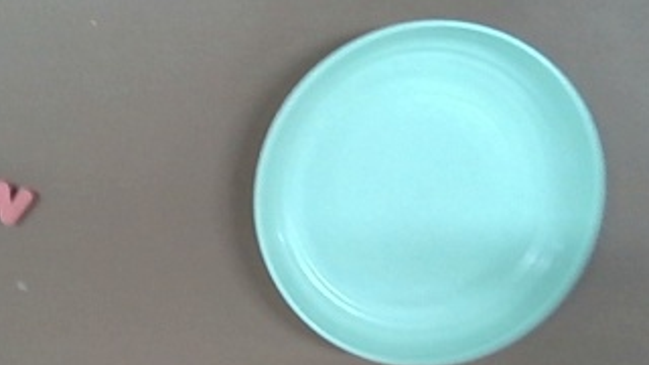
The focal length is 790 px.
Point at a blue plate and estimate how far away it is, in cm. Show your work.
Pixel: (428, 173)
Endpoints: (254, 193), (603, 193)
Apparent size = 603 - 254 = 349 px
Physical size ≈ 19.8 cm
Distance from the camera = focal length · physical size / apparent size = 790 · 19.8 / 349 = 44.8 cm
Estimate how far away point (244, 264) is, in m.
0.483
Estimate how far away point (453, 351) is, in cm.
47.8
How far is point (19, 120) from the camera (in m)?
0.457
